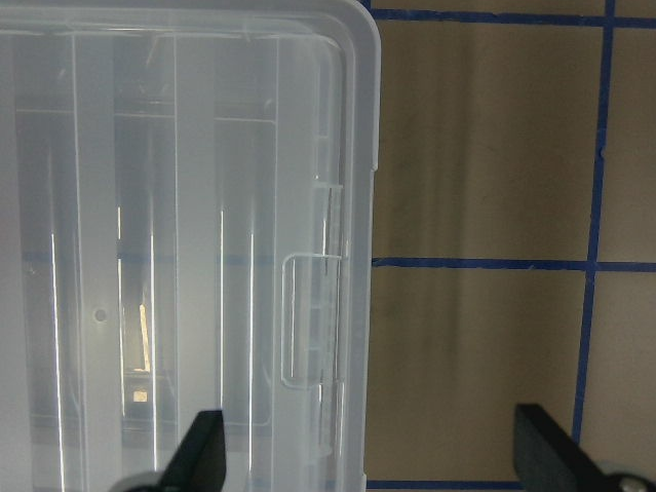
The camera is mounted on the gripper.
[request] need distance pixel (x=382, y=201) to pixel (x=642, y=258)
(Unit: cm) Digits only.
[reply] 26.9
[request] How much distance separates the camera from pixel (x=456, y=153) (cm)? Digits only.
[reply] 46.3
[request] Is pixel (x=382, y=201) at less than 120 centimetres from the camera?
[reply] Yes
